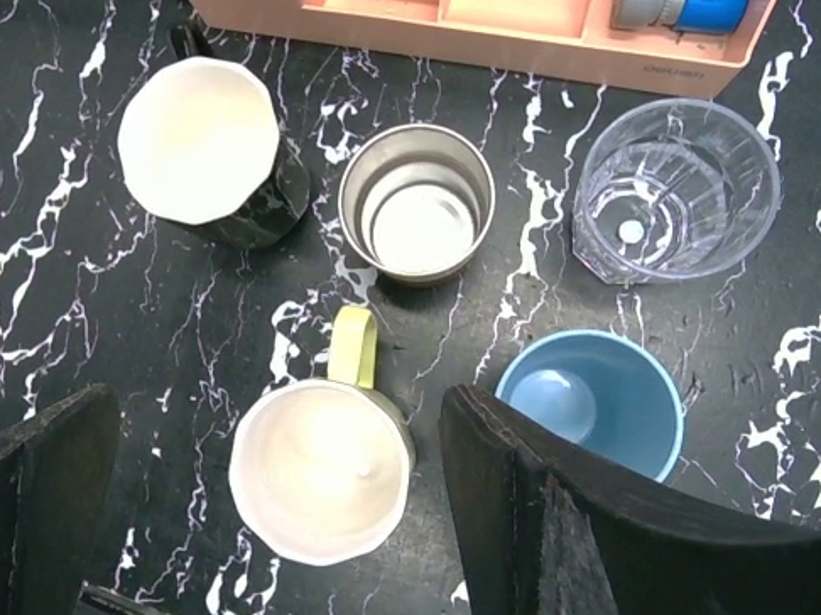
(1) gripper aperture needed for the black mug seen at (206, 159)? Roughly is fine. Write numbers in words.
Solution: Eleven centimetres
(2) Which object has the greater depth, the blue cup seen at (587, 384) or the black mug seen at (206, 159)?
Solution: The blue cup
